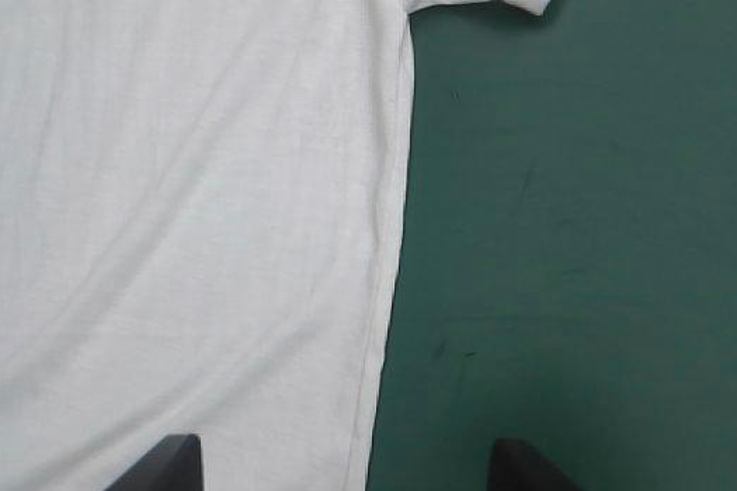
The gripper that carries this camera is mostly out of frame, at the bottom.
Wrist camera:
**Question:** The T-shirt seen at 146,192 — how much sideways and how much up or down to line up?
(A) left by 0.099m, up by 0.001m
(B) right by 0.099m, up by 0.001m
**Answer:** (A)

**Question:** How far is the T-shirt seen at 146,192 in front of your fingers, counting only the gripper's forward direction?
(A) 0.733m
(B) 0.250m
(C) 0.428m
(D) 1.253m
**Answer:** (B)

